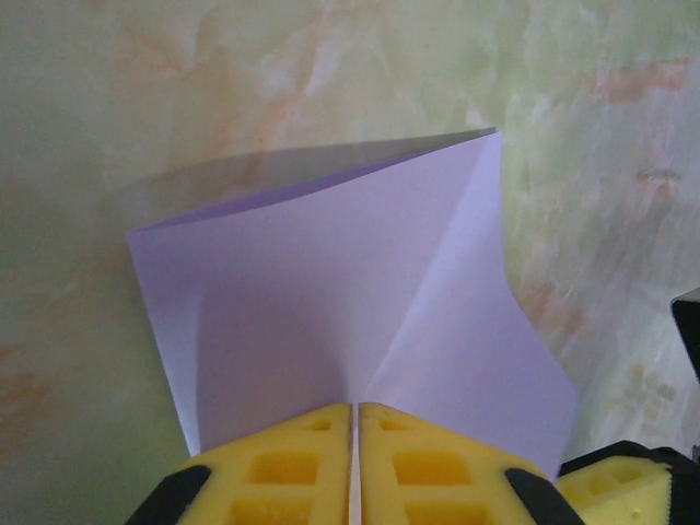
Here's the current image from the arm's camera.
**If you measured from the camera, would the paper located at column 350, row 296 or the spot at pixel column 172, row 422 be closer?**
The spot at pixel column 172, row 422 is nearer the lens.

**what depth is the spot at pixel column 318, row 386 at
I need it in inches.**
3.5 inches or so.

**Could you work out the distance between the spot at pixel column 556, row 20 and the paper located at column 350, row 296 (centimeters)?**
It comes to 10.8 centimeters.

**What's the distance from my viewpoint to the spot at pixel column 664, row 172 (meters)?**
Estimated at 0.222 meters.

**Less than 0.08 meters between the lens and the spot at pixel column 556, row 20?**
Nope

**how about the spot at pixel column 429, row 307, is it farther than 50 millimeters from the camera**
Yep

